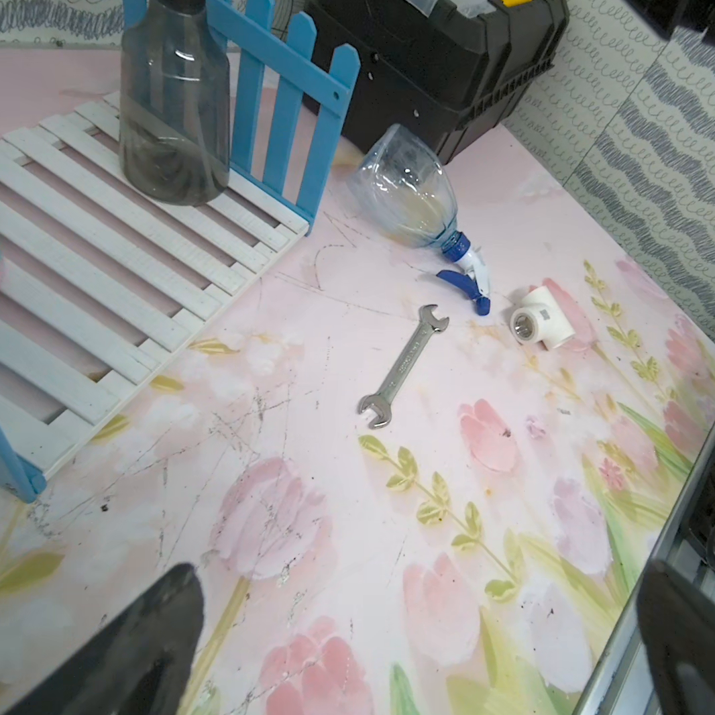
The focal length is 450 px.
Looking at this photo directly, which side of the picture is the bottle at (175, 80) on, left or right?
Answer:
Left.
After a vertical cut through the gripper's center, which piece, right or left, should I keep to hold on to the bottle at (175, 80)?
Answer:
Left.
